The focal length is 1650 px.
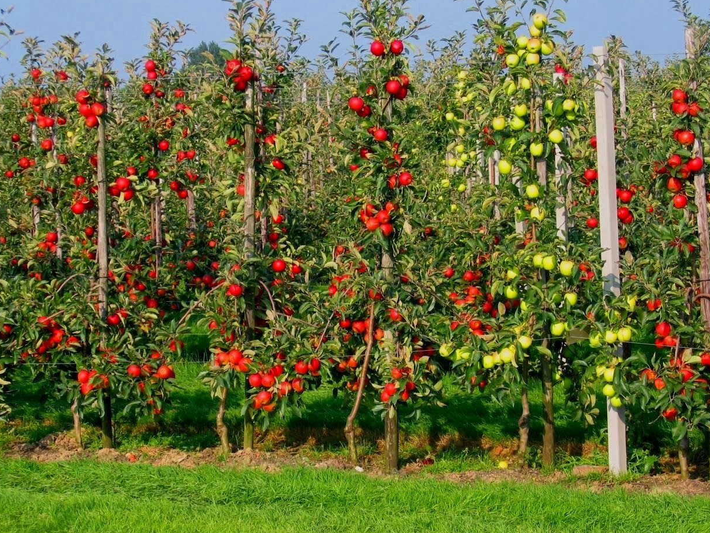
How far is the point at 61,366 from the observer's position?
12.0 m

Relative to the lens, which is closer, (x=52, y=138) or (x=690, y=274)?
(x=690, y=274)

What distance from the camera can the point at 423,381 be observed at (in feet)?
35.4

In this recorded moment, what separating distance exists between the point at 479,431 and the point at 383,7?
153 inches

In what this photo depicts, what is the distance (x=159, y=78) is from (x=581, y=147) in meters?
4.60

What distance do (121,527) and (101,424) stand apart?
4093 millimetres

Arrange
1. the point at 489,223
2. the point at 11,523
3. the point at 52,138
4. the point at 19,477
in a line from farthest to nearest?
the point at 52,138, the point at 489,223, the point at 19,477, the point at 11,523

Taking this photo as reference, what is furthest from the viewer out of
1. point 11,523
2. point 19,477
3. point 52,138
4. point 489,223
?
point 52,138

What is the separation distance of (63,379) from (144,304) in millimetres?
1400

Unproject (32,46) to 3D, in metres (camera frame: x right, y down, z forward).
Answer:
(-3.50, -2.39, 17.90)

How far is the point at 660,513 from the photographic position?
29.4 ft

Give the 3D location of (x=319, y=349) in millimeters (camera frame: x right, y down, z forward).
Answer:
(-238, 549, 10922)

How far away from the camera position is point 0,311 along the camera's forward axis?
448 inches

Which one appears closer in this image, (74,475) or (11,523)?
(11,523)

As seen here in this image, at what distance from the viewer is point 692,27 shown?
34.8 ft

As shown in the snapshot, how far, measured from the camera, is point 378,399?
37.3 feet

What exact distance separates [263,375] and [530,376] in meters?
2.68

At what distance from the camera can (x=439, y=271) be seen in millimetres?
12396

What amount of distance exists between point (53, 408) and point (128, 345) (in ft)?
10.2

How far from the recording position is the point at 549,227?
10567 millimetres

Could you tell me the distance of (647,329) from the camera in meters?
15.2

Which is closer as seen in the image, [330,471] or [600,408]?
[330,471]

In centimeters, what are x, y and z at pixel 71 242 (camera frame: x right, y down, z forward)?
(-220, -19, 1279)
